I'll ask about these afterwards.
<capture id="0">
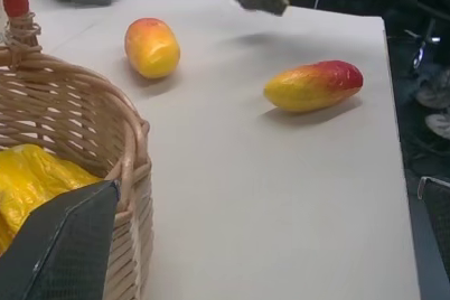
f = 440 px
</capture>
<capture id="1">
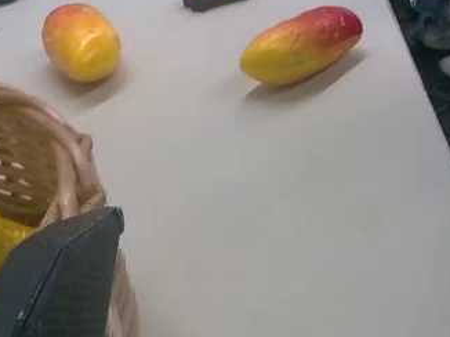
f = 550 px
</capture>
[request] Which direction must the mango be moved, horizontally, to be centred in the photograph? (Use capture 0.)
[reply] Left.
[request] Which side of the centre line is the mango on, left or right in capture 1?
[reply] Right.
